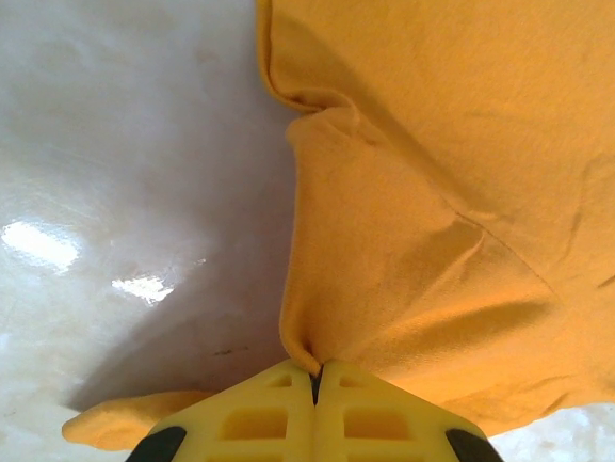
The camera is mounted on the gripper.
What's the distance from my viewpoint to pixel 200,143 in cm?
12.4 centimeters.
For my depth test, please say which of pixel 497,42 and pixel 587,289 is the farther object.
Pixel 587,289.
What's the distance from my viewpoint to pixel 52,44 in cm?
10.7 centimeters.
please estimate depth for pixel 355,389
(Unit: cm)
7.7 centimeters.
